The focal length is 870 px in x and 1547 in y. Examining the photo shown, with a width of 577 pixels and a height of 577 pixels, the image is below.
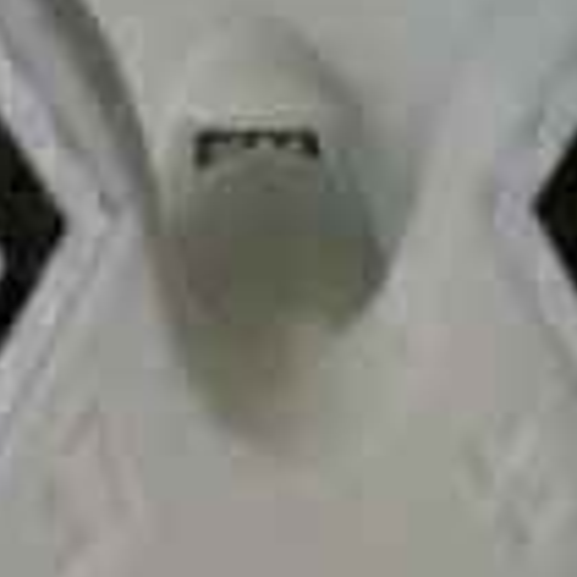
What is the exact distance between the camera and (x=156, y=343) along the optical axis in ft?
0.22

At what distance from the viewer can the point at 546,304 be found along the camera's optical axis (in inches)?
2.78

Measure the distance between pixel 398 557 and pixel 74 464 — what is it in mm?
27

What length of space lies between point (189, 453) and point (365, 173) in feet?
0.37

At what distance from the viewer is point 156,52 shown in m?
0.17

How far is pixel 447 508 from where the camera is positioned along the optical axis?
7.3 cm

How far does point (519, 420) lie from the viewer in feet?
0.24

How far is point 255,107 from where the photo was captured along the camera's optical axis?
16.2cm

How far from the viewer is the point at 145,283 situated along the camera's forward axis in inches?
2.64

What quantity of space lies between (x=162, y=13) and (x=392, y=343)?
106 millimetres

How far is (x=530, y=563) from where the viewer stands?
75 mm

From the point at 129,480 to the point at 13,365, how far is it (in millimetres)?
11

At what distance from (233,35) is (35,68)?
0.354ft

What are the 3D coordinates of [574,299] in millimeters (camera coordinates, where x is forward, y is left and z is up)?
(71, -23, -1)

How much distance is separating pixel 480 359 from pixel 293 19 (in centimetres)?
10.7

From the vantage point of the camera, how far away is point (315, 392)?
0.08m

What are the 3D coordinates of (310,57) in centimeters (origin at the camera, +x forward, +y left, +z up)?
(17.2, -0.4, 2.6)

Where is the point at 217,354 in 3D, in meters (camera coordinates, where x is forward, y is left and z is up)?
(0.075, 0.006, -0.003)
